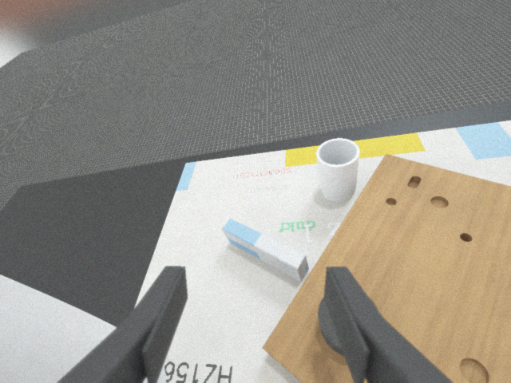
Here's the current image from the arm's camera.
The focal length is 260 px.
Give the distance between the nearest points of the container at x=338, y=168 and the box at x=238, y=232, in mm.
65 mm
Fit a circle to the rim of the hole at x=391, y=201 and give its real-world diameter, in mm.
7 mm
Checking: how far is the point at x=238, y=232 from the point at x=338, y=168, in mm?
91 mm
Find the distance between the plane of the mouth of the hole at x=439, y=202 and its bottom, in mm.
4 mm
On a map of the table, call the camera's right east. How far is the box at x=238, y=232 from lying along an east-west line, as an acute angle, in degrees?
35 deg
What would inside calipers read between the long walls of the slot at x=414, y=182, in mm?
7 mm
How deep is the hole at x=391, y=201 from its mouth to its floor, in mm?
5 mm
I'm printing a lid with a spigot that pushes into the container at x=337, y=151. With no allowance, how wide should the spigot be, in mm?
29 mm
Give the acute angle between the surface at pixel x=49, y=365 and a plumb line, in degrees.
1 deg
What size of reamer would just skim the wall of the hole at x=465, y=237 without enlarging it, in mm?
6 mm
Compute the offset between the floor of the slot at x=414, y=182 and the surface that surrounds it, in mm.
7 mm
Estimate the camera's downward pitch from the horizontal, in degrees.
47 deg
